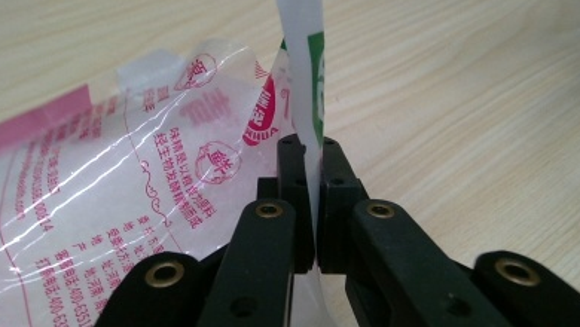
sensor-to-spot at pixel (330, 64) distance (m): 0.20
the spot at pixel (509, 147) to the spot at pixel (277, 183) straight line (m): 0.14
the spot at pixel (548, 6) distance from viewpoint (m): 0.24
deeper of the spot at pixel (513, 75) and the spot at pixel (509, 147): spot at pixel (513, 75)
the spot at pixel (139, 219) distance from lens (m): 0.14
